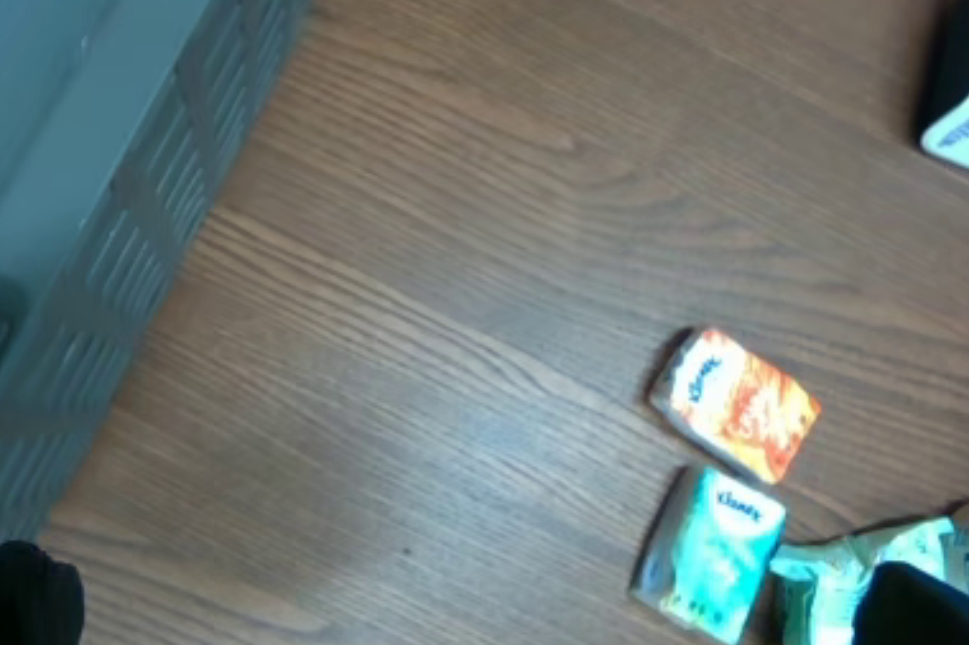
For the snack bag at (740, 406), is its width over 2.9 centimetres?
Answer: yes
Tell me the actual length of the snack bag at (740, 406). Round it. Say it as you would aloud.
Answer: eight centimetres
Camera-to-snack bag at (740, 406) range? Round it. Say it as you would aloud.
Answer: forty-two centimetres
